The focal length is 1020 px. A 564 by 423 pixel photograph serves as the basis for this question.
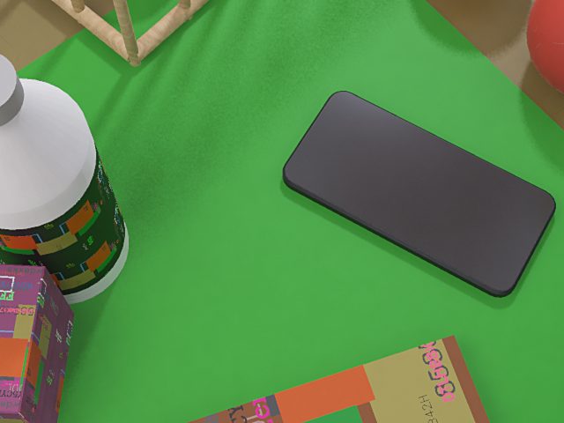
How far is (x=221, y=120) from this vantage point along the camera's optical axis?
0.611 metres

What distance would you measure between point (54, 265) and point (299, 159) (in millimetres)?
157

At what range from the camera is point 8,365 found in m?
0.475

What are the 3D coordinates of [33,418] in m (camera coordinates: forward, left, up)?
(0.490, 0.118, -0.098)

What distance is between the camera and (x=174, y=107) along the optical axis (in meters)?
0.615

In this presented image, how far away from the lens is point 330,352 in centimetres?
55.2

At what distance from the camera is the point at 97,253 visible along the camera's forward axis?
0.528 metres

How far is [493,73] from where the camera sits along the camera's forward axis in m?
0.623

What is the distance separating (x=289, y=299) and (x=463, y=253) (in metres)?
0.100

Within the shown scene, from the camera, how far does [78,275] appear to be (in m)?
0.534

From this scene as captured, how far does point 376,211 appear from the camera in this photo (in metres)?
0.577

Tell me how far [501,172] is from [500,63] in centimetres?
8.2

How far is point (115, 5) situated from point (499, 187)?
24.0 centimetres

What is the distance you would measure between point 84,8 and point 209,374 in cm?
24.1

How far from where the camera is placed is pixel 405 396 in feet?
1.708

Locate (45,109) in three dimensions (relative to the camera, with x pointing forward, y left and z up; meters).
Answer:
(0.447, 0.103, 0.044)

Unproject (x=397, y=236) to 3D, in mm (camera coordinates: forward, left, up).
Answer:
(570, -65, -14)
